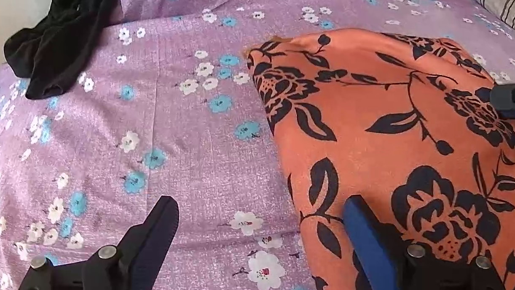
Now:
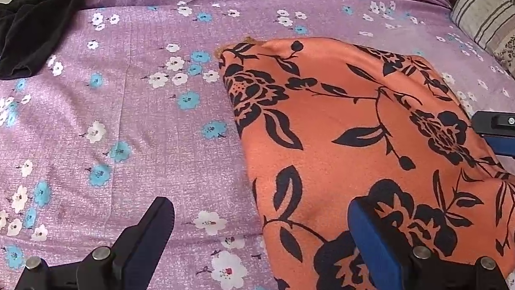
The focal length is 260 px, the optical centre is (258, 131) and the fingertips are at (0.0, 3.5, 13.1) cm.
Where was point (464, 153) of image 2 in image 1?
[506, 131]
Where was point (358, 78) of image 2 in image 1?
[388, 65]
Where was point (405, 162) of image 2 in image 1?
[442, 146]
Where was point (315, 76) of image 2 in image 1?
[345, 67]
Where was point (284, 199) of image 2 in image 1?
[320, 193]
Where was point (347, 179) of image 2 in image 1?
[384, 168]
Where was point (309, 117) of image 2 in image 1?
[341, 108]
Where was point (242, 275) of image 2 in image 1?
[279, 275]
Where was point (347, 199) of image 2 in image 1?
[385, 189]
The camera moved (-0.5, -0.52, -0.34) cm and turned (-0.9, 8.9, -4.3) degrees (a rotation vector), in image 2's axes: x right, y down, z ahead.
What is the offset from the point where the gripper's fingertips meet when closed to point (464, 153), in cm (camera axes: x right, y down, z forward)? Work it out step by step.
Same point in image 1: (506, 131)
Lens distortion: too large to triangulate
Estimated depth ≈ 15.7 cm
Right of the camera ≈ 16.3 cm
Down from the camera ≈ 1.8 cm
Offset = (right, down, depth) - fingertips = (16.3, 1.8, 15.7) - (0.0, 3.5, 13.1) = (16.3, -1.7, 2.6) cm
Would closing now pinch that exact spot? no
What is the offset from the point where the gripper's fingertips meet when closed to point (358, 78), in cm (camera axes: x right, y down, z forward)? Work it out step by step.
Same point in image 1: (388, 65)
Lens distortion: too large to triangulate
Estimated depth ≈ 19.8 cm
Right of the camera ≈ 8.2 cm
Down from the camera ≈ -4.3 cm
Offset = (right, down, depth) - fingertips = (8.2, -4.3, 19.8) - (0.0, 3.5, 13.1) = (8.2, -7.8, 6.7) cm
Would closing now pinch that exact spot? no
